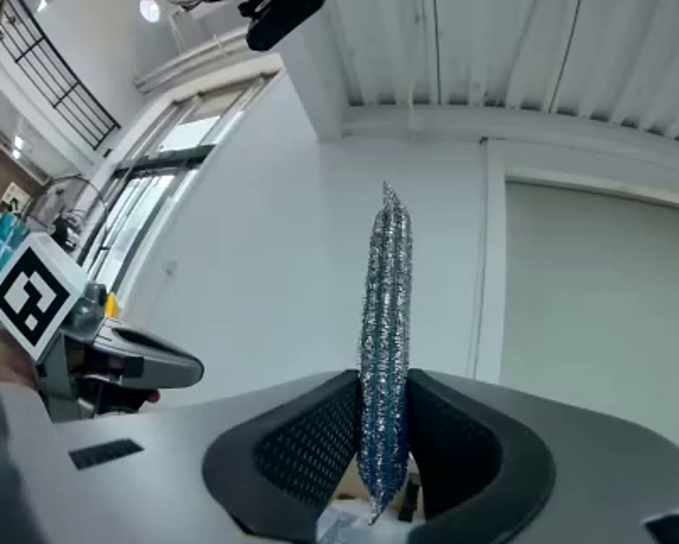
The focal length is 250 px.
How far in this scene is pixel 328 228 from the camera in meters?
1.377

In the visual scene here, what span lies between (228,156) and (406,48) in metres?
1.587

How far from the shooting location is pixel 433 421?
0.085m

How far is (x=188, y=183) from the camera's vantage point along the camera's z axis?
2.004m

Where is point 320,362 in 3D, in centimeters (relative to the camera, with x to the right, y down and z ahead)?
(-9.1, 39.5, 112.4)

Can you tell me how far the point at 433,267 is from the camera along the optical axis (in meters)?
1.123

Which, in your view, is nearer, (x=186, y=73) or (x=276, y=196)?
(x=276, y=196)

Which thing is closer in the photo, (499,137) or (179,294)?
(499,137)

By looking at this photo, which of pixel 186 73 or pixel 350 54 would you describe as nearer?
pixel 350 54

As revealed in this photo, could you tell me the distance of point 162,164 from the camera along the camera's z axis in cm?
278.0

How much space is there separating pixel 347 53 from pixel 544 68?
113.3cm

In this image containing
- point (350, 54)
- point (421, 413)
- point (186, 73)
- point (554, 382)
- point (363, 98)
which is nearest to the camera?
point (421, 413)

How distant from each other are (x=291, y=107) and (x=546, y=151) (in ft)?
6.709

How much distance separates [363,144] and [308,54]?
0.660m

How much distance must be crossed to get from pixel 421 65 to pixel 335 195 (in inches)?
35.85

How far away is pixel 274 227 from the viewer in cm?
150.1

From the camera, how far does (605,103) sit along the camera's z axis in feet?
2.643

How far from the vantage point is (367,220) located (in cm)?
132.0

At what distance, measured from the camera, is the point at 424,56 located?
1.046 meters

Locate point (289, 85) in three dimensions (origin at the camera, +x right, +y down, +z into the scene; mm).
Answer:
(-578, -1840, 2213)

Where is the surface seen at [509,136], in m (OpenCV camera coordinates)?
(1.004, -0.820, 1.188)

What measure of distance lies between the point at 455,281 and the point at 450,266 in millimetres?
78

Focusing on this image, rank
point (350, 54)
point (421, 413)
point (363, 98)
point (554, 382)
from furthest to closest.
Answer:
point (363, 98), point (350, 54), point (554, 382), point (421, 413)
